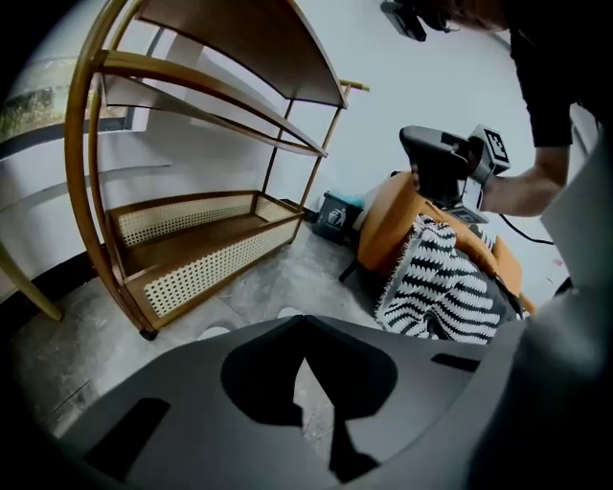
The Euclidean distance from point (x=219, y=178) to the rounded wooden shelf rack located at (x=192, y=239) measures 28 cm.
The z-distance from the camera to point (x=238, y=283) is 45 cm.
In camera coordinates, the rounded wooden shelf rack located at (x=192, y=239) has a depth of 45 cm.
